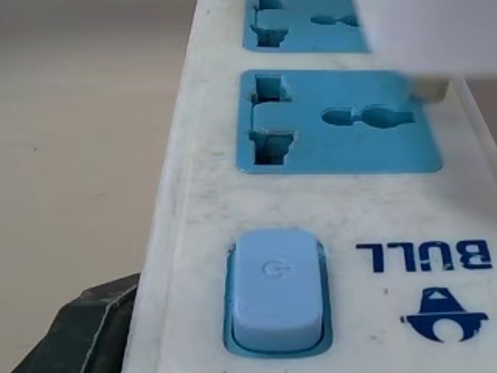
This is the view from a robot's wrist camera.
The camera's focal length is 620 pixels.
I'm wondering how far the power strip at (x=357, y=355) is from the switch at (x=275, y=285). Give it in metres. Leave out the unit.
Answer: 0.012
How wide is the switch where the fingers would close on it? Give it in metres. Leave out the unit.
Answer: 0.010
How far off is the switch from whoever took this picture? Give it in metres. Leave out the unit.
Answer: 0.070
